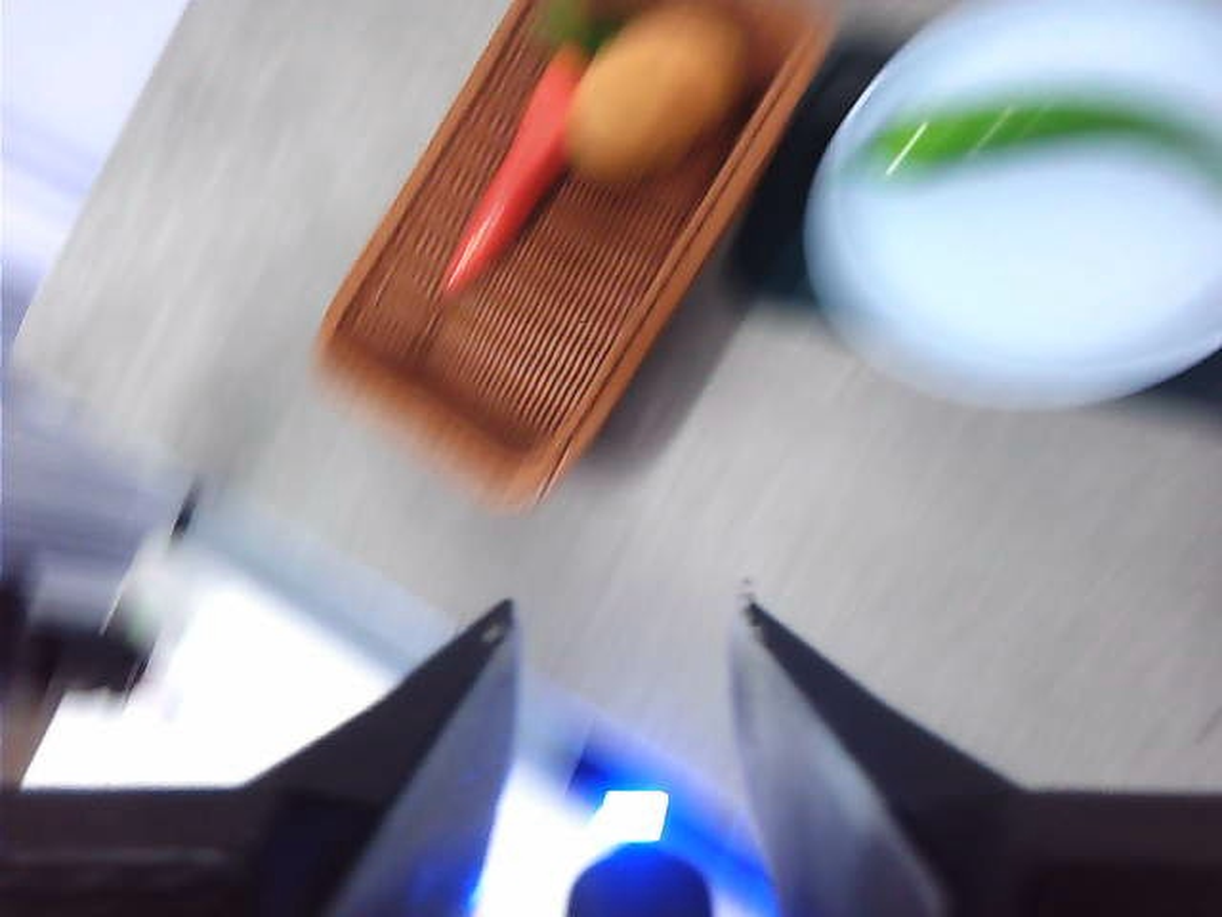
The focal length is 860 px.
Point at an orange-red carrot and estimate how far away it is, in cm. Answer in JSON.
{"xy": [537, 161], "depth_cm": 48.0}
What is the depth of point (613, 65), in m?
0.434
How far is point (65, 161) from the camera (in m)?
0.762
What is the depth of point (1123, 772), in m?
0.327
